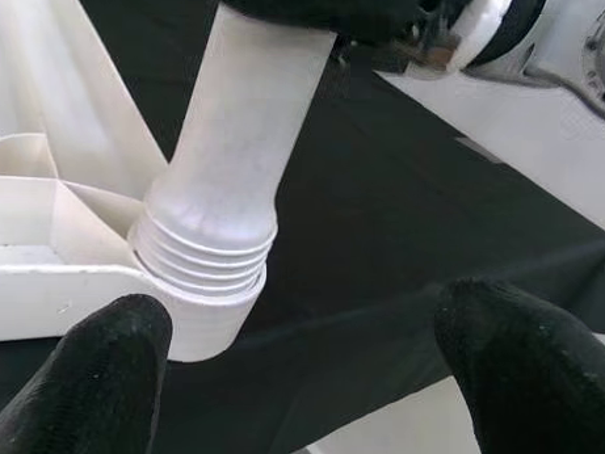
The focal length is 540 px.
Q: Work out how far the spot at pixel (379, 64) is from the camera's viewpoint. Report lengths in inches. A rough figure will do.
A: 8 in or so.
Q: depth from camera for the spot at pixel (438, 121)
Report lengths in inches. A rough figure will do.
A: Roughly 27 in from the viewpoint.
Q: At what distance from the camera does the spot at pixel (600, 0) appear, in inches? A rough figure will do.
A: Its depth is about 8 in.
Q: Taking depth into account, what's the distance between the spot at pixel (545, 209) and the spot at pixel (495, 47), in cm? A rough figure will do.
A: Close to 39 cm.
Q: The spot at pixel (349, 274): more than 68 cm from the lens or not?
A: no
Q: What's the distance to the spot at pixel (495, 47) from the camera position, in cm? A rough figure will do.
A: Somewhere near 21 cm.
